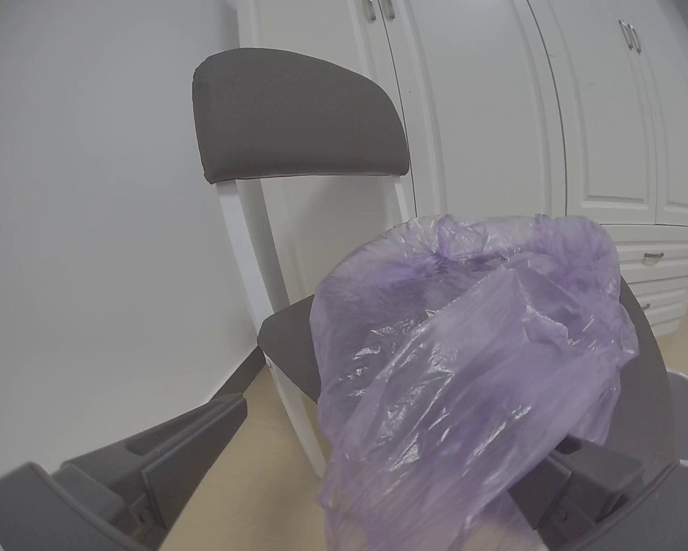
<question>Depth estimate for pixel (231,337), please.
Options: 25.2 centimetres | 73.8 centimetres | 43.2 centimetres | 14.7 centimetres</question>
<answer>73.8 centimetres</answer>
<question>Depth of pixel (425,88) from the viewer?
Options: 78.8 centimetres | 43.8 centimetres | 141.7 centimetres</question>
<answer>43.8 centimetres</answer>
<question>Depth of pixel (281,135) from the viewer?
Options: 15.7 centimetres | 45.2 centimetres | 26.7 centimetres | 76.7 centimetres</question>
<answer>26.7 centimetres</answer>
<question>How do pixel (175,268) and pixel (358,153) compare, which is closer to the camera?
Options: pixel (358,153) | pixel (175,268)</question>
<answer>pixel (358,153)</answer>
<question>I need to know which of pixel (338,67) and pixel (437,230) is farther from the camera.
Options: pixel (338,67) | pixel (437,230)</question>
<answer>pixel (338,67)</answer>
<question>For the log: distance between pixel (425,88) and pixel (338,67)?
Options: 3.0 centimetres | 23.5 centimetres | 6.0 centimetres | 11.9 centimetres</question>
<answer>23.5 centimetres</answer>
